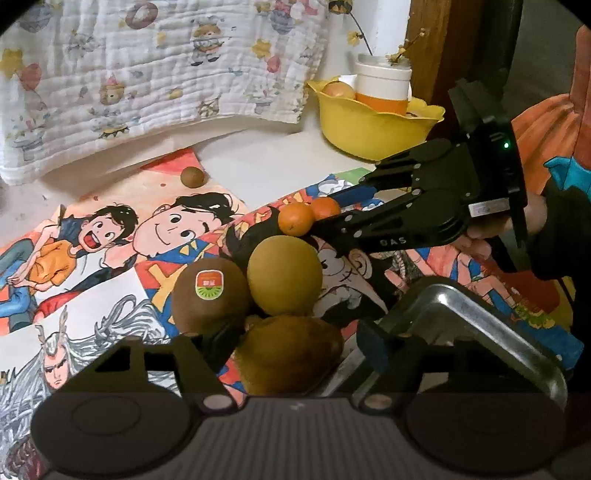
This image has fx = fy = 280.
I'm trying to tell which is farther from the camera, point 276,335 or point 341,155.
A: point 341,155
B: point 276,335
A: point 341,155

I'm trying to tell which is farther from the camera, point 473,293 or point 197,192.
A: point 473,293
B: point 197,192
B: point 197,192

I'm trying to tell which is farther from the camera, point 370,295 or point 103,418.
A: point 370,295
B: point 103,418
A: point 370,295

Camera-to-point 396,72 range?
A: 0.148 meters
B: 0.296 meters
B: 0.296 meters

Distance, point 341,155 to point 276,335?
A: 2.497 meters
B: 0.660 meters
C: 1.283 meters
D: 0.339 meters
D: 0.339 meters

